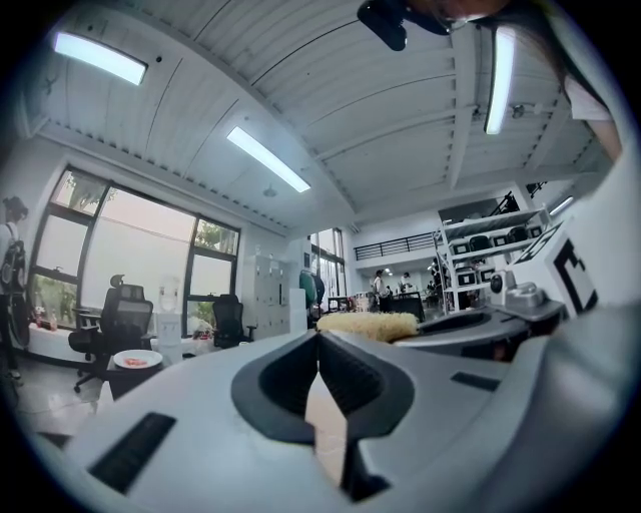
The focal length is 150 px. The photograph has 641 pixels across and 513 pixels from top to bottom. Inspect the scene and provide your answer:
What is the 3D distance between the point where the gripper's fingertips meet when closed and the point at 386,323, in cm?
4.9

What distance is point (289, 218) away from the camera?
3.44 metres

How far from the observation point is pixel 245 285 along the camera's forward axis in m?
2.51

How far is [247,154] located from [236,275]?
214.1 cm

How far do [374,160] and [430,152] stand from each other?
84.3cm

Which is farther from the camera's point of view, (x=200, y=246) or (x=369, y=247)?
(x=369, y=247)

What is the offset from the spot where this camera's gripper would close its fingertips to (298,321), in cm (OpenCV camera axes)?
(-40.0, 131.5, 291.2)

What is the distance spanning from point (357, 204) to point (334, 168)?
1.11 metres

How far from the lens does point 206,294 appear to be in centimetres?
227.6

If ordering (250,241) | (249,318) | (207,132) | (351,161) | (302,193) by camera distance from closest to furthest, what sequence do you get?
(207,132) < (351,161) < (249,318) < (302,193) < (250,241)

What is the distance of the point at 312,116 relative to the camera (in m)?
1.26

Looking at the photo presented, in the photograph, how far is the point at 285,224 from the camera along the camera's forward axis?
12.212 feet

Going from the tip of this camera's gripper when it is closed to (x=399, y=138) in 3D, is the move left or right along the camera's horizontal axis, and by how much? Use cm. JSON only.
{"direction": "right", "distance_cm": 100.6}

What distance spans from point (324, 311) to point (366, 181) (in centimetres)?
327.5

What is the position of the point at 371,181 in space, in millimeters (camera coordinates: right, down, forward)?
(888, -1238, 2292)

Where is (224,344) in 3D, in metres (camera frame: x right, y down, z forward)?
(-1.280, 1.219, 1.726)

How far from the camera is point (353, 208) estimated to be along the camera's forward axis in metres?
2.80

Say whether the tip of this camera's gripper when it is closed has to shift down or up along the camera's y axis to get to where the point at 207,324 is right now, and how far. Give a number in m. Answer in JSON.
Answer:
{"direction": "down", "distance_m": 1.053}

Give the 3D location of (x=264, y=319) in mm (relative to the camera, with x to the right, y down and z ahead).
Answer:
(-892, 1069, 2379)

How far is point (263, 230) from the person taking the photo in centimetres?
332.3

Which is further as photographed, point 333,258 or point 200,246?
point 333,258

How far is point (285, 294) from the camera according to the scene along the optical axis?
292.7 cm

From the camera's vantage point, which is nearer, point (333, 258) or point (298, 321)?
point (298, 321)

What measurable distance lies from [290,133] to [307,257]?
3.35m

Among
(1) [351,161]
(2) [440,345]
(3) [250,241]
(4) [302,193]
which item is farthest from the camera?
(3) [250,241]

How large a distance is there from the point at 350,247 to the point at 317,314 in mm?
2318

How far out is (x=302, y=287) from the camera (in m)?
3.52
